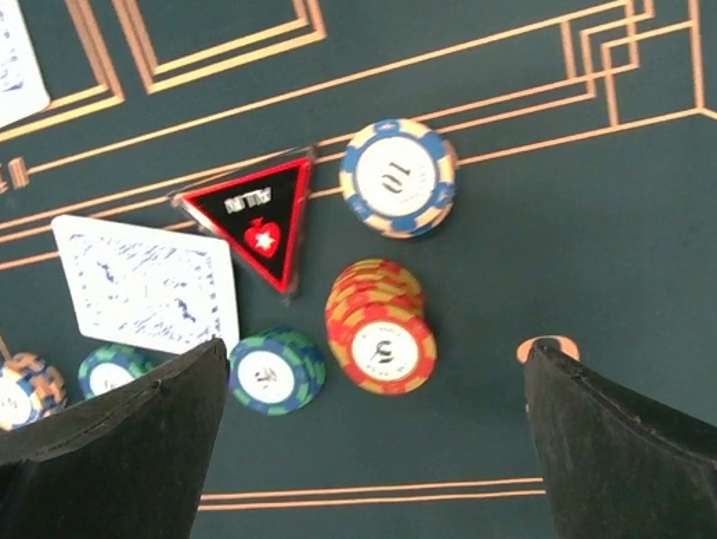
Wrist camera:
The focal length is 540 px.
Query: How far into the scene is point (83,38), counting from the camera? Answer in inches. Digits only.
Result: 8.9
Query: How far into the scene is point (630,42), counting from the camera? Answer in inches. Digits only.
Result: 7.0
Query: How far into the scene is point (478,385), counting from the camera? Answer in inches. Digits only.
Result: 9.3
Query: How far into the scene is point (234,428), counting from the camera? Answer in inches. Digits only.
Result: 11.0
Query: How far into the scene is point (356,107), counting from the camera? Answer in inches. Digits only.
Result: 8.2
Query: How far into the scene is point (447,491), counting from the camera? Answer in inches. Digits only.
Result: 10.3
